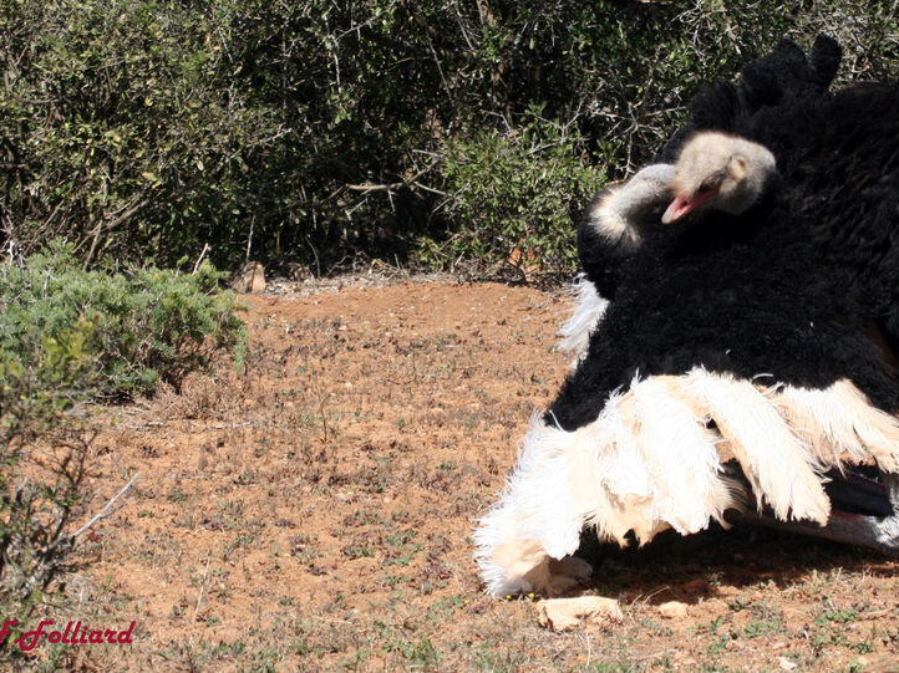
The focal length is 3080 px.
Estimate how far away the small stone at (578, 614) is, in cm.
891.4
